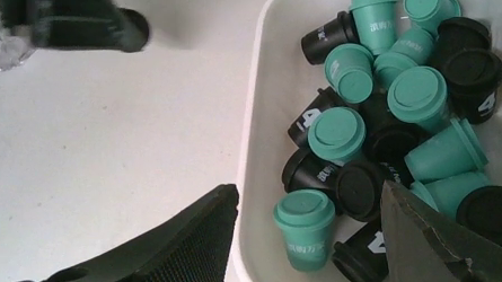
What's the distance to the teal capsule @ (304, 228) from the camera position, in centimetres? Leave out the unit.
24.3
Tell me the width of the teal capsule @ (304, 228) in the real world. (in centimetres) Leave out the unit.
3.1
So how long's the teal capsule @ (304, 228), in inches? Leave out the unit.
1.9
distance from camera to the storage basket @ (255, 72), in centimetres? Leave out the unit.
28.3
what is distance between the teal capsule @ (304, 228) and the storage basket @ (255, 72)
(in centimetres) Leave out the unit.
10.5
